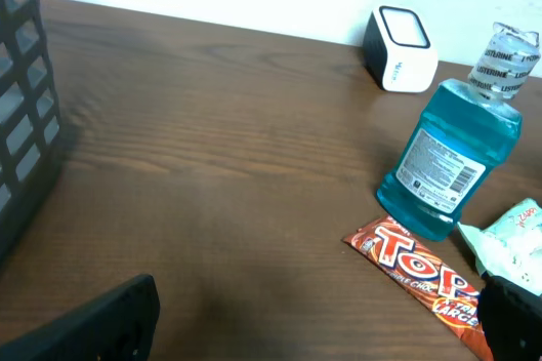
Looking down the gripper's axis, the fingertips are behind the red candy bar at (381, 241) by 15.1 cm.
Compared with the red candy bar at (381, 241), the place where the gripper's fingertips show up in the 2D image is lower.
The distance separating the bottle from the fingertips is 19.3 cm.
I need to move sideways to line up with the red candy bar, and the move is 5.4 cm right.
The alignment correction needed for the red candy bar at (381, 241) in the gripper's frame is 5.4 cm right and 9.5 cm down.
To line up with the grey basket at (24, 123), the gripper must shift left.
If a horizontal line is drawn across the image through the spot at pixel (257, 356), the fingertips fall above it.
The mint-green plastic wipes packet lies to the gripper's right.
